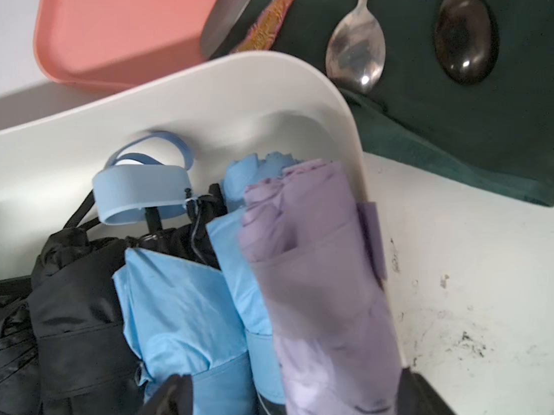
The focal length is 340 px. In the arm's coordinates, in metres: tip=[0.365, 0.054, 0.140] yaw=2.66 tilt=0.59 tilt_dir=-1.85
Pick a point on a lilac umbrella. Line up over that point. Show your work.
Lilac umbrella: pixel (329, 318)
Going straight down, the gripper lands at: (304, 357)
Offset right in the image ≈ 0.009 m
Offset up in the image ≈ 0.013 m
Image right, in the arm's axes = (cos(yaw), sin(yaw)) = (cos(2.66), sin(2.66)) = (-0.886, 0.463)
Image up, in the arm's axes = (-sin(yaw), cos(yaw)) = (-0.463, -0.886)
Move = offset right * image right + offset up * image up = 0.009 * (-0.886, 0.463) + 0.013 * (-0.463, -0.886) = (-0.014, -0.007) m
Goal = tip + move = (0.365, 0.054) + (-0.014, -0.007) = (0.351, 0.047) m
Length of the move = sqrt((-0.014)^2 + (-0.007)^2) = 0.016 m
Lined up before the move (within 0.02 m)? 0.016 < 0.02, so yes
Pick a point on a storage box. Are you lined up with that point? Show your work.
Storage box: pixel (70, 151)
Going straight down, the gripper lands at: (304, 357)
Offset right in the image ≈ -0.154 m
Offset up in the image ≈ 0.090 m
Image right, in the arm's axes = (cos(yaw), sin(yaw)) = (cos(2.66), sin(2.66)) = (-0.886, 0.463)
Image up, in the arm's axes = (-sin(yaw), cos(yaw)) = (-0.463, -0.886)
Move = offset right * image right + offset up * image up = -0.154 * (-0.886, 0.463) + 0.090 * (-0.463, -0.886) = (0.095, -0.151) m
Goal = tip + move = (0.365, 0.054) + (0.095, -0.151) = (0.460, -0.097) m
Length of the move = sqrt(0.095^2 + (-0.151)^2) = 0.178 m
Lined up (within 0.02 m)? 0.178 >= 0.02, so no
